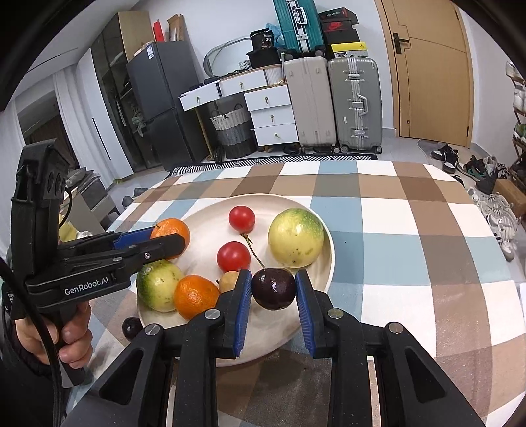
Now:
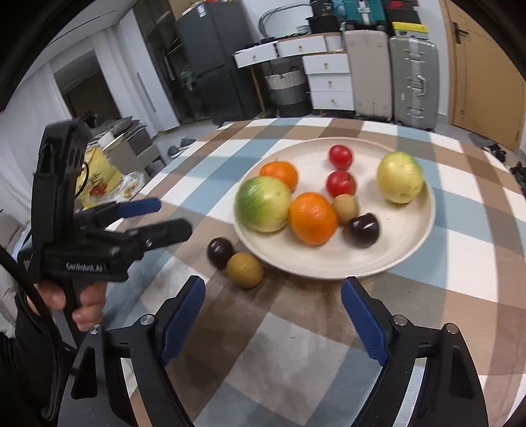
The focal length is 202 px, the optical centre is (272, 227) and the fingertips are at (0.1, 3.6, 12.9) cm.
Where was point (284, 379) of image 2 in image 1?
out of view
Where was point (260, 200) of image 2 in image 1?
[147, 288]
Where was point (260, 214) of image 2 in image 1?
[151, 299]
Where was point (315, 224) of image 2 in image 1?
[193, 309]
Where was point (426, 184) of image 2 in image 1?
[329, 238]
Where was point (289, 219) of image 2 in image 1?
[176, 303]
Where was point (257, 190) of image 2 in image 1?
[145, 278]
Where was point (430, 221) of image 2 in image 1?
[327, 283]
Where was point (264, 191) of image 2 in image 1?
[150, 279]
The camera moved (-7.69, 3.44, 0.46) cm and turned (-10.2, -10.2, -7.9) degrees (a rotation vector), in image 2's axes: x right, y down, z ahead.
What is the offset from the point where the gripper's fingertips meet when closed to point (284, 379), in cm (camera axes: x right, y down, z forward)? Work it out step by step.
In image 1: out of view, so can't triangulate
Estimated depth ≈ 11.5 cm
Right of the camera ≈ 0.9 cm
Down from the camera ≈ 10.9 cm
From the fingertips = (right, down, depth) - fingertips = (0.9, 10.9, 11.5) - (0.1, 3.6, 12.9) = (0.8, 7.3, -1.4) cm
Between the fingers? no
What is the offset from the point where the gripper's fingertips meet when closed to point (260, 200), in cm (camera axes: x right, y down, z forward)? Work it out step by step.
In image 1: (147, 288)
Lens distortion: too large to triangulate
Estimated depth ≈ 17.3 cm
Right of the camera = (x - centre x) × depth / focal length = (260 - 272) × 17.3 / 202 = -1.0 cm
Down from the camera = (y - centre y) × depth / focal length = (200 - 227) × 17.3 / 202 = -2.3 cm
From the fingertips = (right, down, depth) - fingertips = (-1.0, -2.3, 17.3) - (0.1, 3.6, 12.9) = (-1.1, -5.9, 4.4) cm
Between the fingers? no
